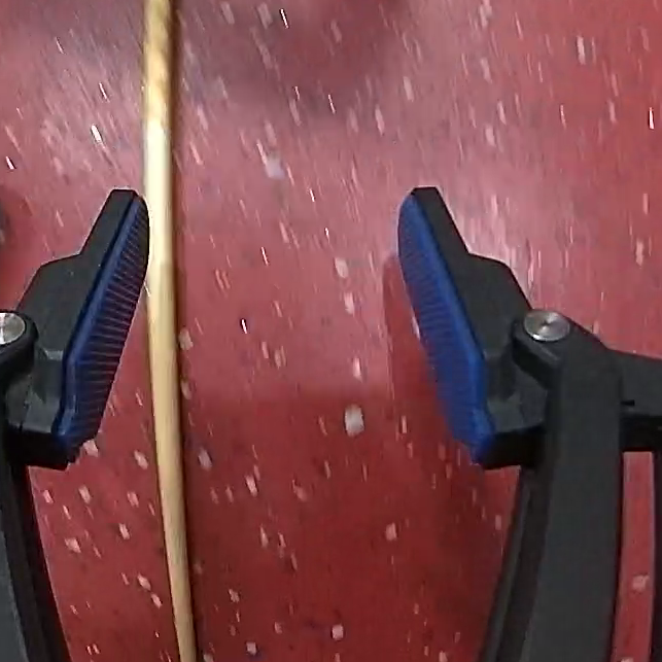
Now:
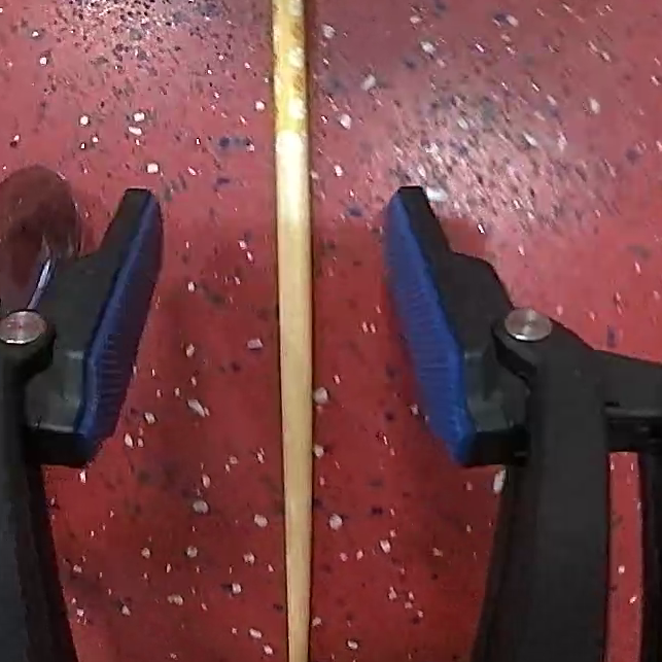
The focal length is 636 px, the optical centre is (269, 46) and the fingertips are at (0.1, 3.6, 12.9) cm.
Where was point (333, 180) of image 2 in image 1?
[194, 168]
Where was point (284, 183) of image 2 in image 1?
[151, 167]
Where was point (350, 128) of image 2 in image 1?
[208, 126]
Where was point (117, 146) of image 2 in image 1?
[38, 152]
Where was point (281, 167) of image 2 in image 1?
[149, 154]
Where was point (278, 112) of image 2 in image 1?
[148, 112]
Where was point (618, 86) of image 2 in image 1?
[431, 77]
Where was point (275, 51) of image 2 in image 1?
[147, 70]
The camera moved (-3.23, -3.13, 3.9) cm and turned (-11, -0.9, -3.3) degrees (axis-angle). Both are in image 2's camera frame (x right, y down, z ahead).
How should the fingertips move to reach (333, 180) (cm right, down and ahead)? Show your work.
In image 1: (194, 168)
Lens distortion: small
With the camera's turn undone = (194, 168) rotated by (11, 0.9, 3.3) degrees = (202, 40)
Shift in y = 40 - 180 = -140 px
Pixels from centre = 40 - 46 = -6 px
Depth = (focal length * move down - pixels from centre * move ahead) / shift = (636 * (-3.13) - (-6) * 3.9) / (-140) = (-1990.68 - (-23.4)) / (-140) = -1967.28 / (-140) = 14.1 cm
Right of the camera = (x - centre x) * depth / focal length = (333 - 269) * 14.1 / 636 = 1.4 cm
Down from the camera = (y - centre y) * depth / focal length = (180 - 46) * 14.1 / 636 = 3.0 cm
From the fingertips = (right, down, depth) - fingertips = (1.4, 3.0, 14.1) - (0.1, 3.6, 12.9) = (1.3, -0.6, 1.2) cm
Between the fingers? maybe
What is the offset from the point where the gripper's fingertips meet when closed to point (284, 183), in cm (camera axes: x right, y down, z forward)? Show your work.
In image 1: (151, 167)
Lens distortion: small
With the camera's turn undone = (151, 167) rotated by (11, 0.9, 3.3) degrees = (160, 37)
Shift in y = 37 - 183 = -146 px
Pixels from centre = 37 - 46 = -9 px
Depth = (focal length * move down - pixels from centre * move ahead) / shift = (636 * (-3.13) - (-9) * 3.9) / (-146) = (-1990.68 - (-35.1)) / (-146) = -1955.58 / (-146) = 13.4 cm
Right of the camera = (x - centre x) * depth / focal length = (284 - 269) * 13.4 / 636 = 0.3 cm
Down from the camera = (y - centre y) * depth / focal length = (183 - 46) * 13.4 / 636 = 2.9 cm
From the fingertips = (right, down, depth) - fingertips = (0.3, 2.9, 13.4) - (0.1, 3.6, 12.9) = (0.2, -0.7, 0.5) cm
Between the fingers? maybe
